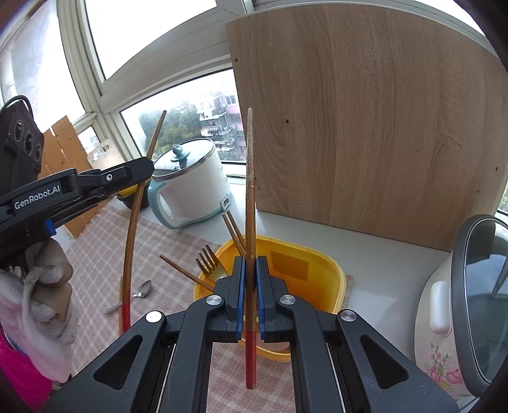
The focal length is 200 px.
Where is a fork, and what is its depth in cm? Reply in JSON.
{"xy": [210, 266], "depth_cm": 20.7}
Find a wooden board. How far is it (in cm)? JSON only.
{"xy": [380, 109], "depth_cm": 20.7}
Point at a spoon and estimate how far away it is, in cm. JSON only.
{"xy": [145, 288], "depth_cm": 35.5}
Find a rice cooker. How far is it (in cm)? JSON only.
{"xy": [189, 190], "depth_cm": 40.3}
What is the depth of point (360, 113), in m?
0.228
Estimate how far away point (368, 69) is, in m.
0.180
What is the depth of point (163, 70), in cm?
35.6
